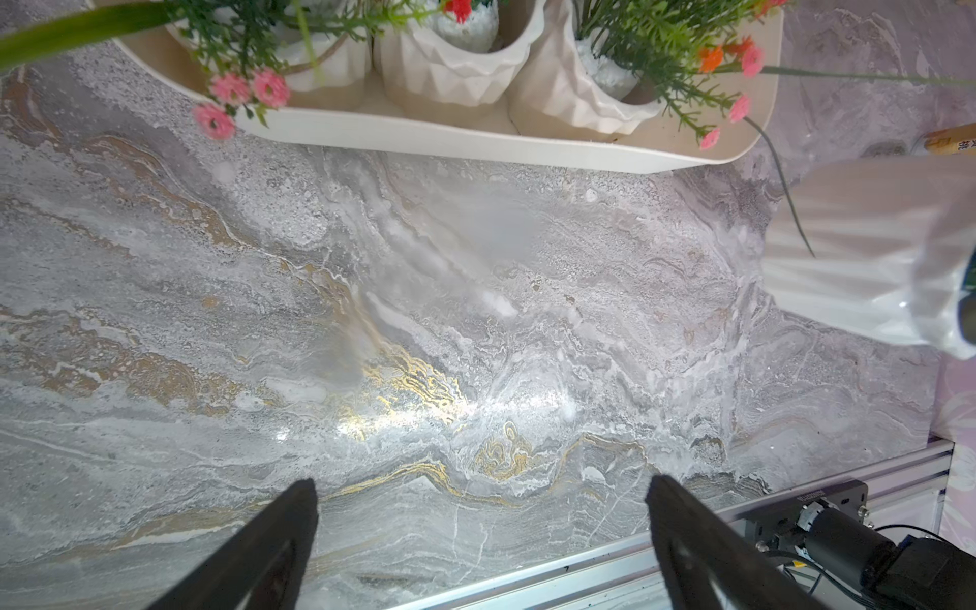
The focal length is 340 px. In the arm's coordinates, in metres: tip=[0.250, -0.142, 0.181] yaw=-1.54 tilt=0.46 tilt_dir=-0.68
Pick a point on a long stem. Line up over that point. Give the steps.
Long stem: at (774, 151)
Going straight down, the gripper lands at: (415, 343)
Offset right in the picture ~ 0.353 m
Offset up in the picture ~ 0.153 m
Picture right, in the arm's axes = (cos(yaw), sin(yaw)) = (cos(-1.54), sin(-1.54)) = (0.031, -1.000)
Picture up, in the arm's axes = (-sin(yaw), cos(yaw)) = (1.000, 0.031)
Move = offset right * picture right + offset up * picture up = 0.353 * (0.031, -1.000) + 0.153 * (1.000, 0.031) = (0.164, -0.348) m
Target = tip + move = (0.250, -0.142) + (0.164, -0.348) = (0.414, -0.490) m
Distance to move = sqrt(0.164**2 + (-0.348)**2) = 0.385 m
Lined up to begin with (within 0.02 m)? 0.385 >= 0.02, so no
